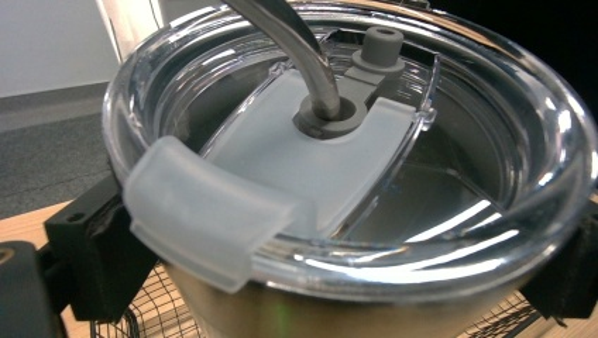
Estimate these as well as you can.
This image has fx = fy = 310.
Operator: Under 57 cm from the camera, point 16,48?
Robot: No
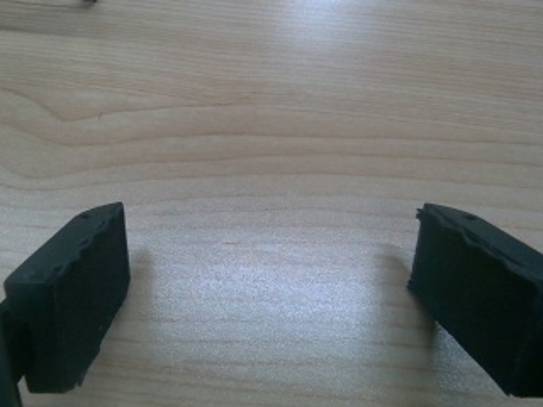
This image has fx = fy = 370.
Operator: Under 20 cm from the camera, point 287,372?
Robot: Yes
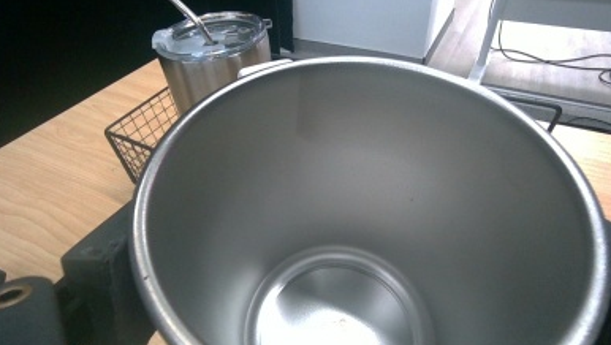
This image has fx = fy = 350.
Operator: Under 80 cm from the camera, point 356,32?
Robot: No
